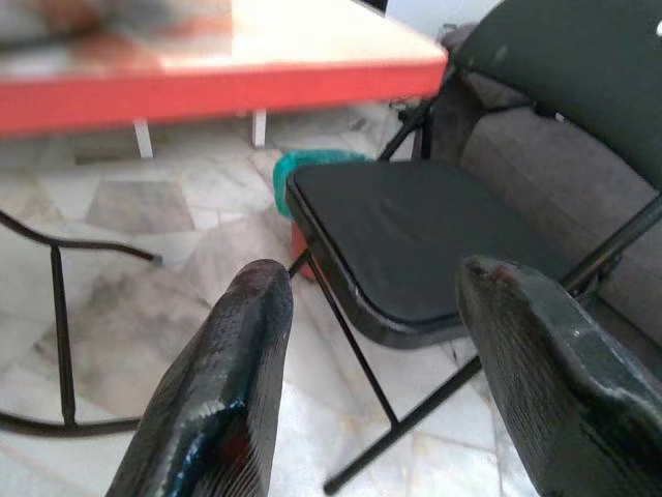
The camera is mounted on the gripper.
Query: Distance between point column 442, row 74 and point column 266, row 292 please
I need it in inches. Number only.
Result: 7.8
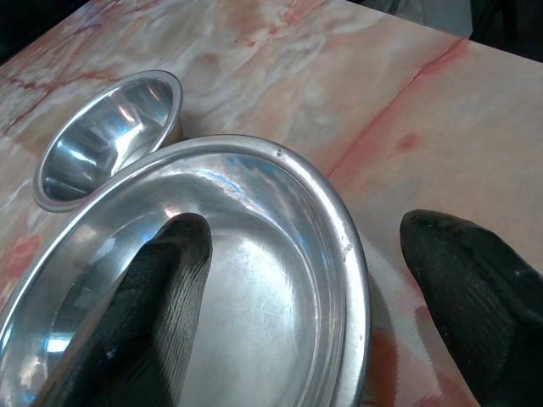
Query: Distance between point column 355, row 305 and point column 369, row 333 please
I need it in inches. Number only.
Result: 0.3
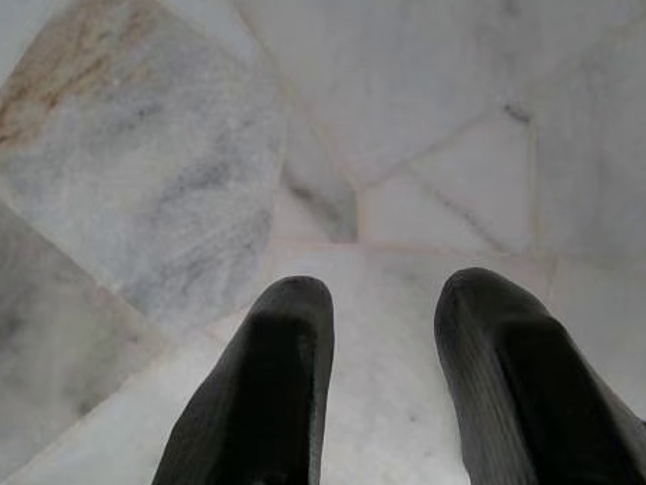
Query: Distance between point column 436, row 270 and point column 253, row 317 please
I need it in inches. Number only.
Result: 22.5
